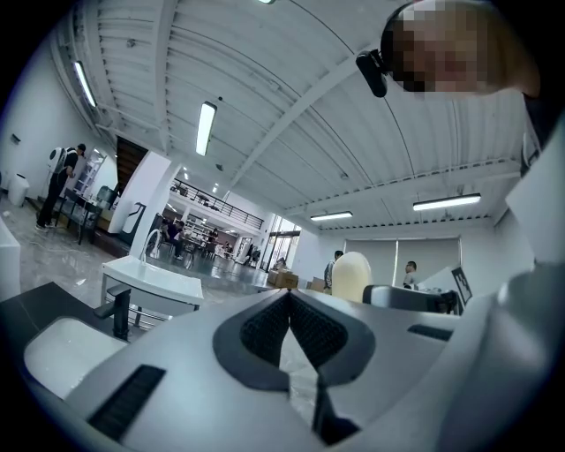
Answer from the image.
What distance is there between the spot at pixel (246, 126) and the spot at pixel (395, 207)? Use feet. Return JSON.
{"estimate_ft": 10.8}
I'm checking: the spot at pixel (264, 220) further than 20 feet from the camera? Return JSON.
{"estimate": false}
Compare the depth of the spot at pixel (262, 221) and the spot at pixel (395, 207). Which is farther? Return JSON.
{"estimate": "spot at pixel (262, 221)"}
How far off is the spot at pixel (262, 221) from the spot at pixel (399, 166)? Use feet. Return JSON.
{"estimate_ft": 13.6}
How far does the camera sit from the spot at pixel (347, 132)? Use feet. Return JSON.
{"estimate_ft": 4.6}
Could you estimate how far the spot at pixel (246, 126) is from the camera? Use feet. Return JSON.
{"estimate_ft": 5.5}
